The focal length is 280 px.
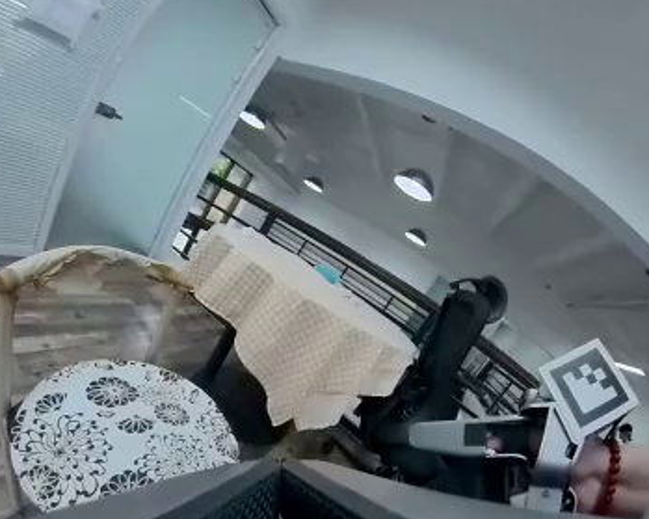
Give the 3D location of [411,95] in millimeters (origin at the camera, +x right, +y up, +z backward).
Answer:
(621, 1143, -1905)

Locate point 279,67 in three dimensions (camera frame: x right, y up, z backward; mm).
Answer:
(-344, 1761, -2403)

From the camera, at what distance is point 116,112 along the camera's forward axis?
1.45 meters

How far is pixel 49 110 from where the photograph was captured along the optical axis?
3.453ft

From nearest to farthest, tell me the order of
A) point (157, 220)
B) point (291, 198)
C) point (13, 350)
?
1. point (13, 350)
2. point (157, 220)
3. point (291, 198)

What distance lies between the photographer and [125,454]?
288 mm

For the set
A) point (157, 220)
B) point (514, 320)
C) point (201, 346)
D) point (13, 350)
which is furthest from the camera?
point (514, 320)

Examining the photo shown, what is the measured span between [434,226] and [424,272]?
1.06 meters

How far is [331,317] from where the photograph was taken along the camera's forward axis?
736 millimetres

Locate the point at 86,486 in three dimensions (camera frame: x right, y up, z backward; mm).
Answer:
(-310, -291, -213)

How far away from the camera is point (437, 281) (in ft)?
20.27

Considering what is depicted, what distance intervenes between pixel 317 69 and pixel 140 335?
2355 mm

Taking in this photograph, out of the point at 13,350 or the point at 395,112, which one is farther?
the point at 395,112

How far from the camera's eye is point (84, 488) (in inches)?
8.21

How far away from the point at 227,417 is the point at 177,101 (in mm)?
2086

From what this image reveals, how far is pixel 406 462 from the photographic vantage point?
0.83 metres

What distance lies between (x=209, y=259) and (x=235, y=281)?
0.621 feet

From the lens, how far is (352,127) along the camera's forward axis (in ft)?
15.48

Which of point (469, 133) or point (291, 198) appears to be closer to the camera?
point (469, 133)

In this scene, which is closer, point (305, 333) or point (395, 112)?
point (305, 333)

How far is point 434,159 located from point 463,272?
102.24 inches

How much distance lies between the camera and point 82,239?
1.60 m

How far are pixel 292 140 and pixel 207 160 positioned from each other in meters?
3.52
